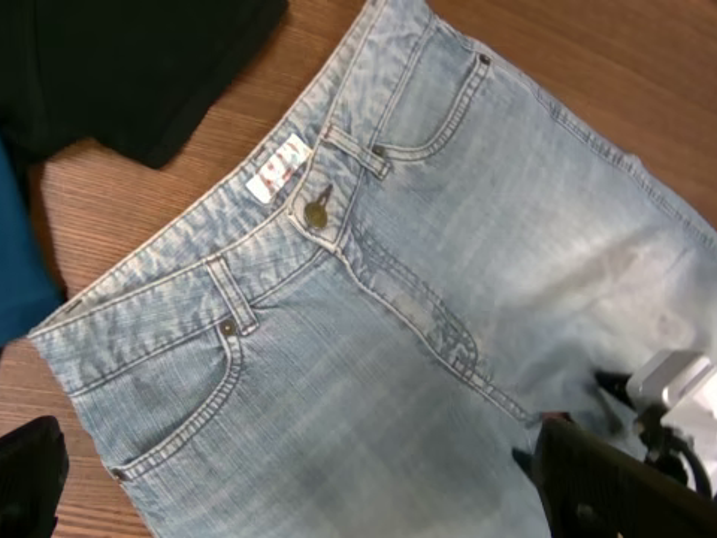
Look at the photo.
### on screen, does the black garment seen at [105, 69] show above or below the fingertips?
In the picture, the black garment seen at [105, 69] is above the fingertips.

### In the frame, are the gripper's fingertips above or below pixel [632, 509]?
In the frame, the gripper's fingertips are above pixel [632, 509].

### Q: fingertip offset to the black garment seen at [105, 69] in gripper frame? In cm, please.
The fingertips need to go 11.8 centimeters to the left, 5.3 centimeters up and 23.9 centimeters forward.

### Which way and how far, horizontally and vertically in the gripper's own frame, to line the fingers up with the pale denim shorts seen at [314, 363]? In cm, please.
To center the pale denim shorts seen at [314, 363] on the tool axis, the gripper moves 0.7 centimeters to the right and 12.7 centimeters down.

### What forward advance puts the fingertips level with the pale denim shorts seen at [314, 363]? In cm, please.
Roughly 19.4 centimeters.

